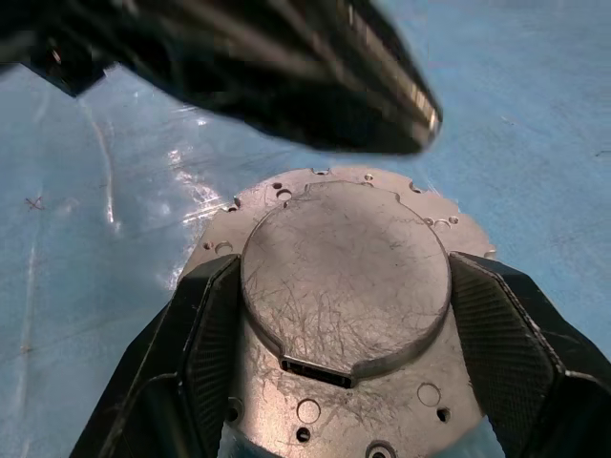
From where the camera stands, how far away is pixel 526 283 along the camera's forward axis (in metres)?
0.076

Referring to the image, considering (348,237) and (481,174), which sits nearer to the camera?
(348,237)

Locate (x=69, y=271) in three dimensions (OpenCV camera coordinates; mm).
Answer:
(-92, 15, 151)

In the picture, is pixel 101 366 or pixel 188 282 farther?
pixel 101 366

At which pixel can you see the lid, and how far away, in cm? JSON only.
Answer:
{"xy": [346, 278], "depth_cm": 9.4}

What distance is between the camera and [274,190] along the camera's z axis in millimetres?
125

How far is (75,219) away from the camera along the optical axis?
0.168 meters

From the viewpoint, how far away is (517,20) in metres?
0.277

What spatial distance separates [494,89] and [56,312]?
0.252 m

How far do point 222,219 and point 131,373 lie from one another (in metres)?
0.062

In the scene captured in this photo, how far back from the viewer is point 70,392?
12.1cm

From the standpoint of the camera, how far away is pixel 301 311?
88mm

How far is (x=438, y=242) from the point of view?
100 millimetres

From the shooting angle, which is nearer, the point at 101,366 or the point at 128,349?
the point at 128,349

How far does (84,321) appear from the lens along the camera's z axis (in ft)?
0.449

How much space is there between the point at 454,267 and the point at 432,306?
14mm

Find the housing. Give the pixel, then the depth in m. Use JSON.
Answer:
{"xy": [344, 314], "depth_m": 0.088}

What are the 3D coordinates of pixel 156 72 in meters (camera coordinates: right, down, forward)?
(-0.024, -0.028, 0.064)
